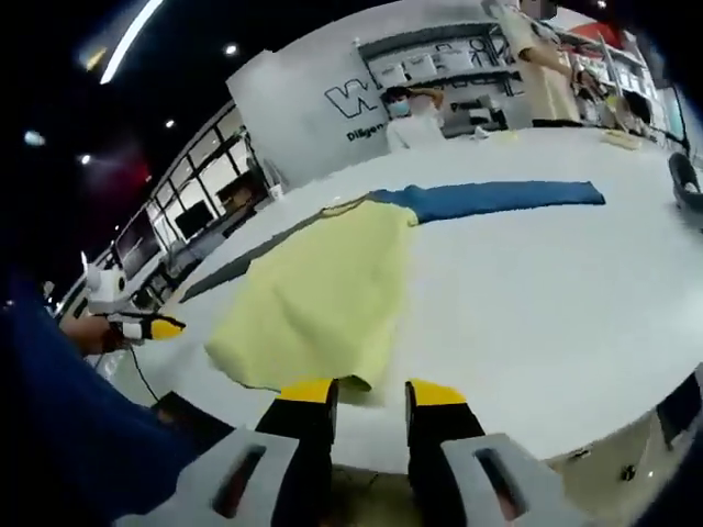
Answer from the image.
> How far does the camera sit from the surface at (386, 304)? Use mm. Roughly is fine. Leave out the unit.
205
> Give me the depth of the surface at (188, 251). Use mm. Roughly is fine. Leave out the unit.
2299
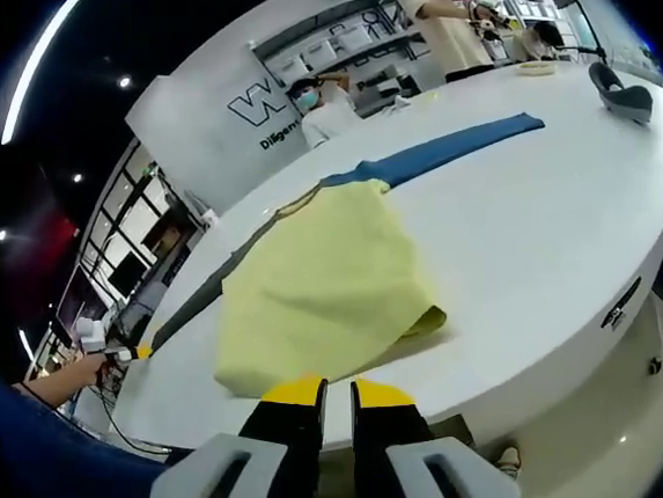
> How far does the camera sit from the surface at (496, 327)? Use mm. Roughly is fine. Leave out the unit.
124
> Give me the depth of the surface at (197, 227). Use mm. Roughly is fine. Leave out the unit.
2620
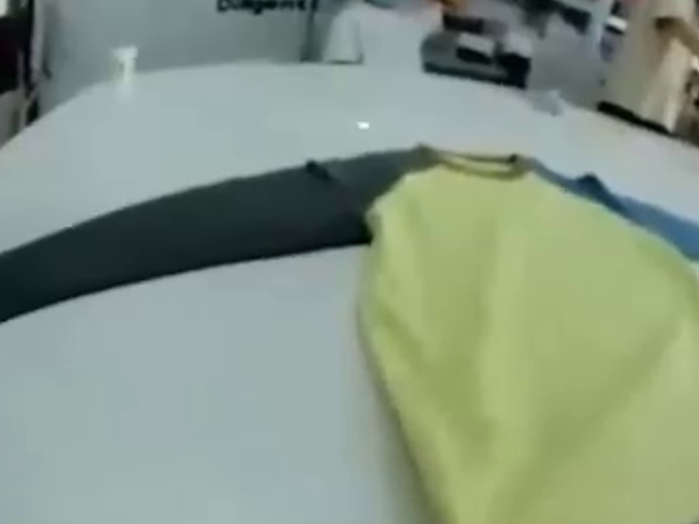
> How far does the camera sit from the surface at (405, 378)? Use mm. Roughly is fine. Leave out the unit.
201
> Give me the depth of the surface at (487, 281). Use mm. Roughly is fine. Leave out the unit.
272
